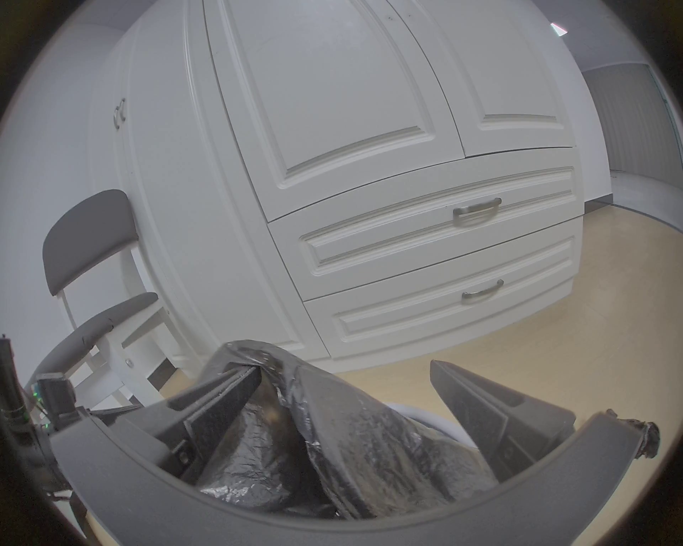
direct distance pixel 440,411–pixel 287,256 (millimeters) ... 458
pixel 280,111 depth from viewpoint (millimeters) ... 257
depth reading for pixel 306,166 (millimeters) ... 297
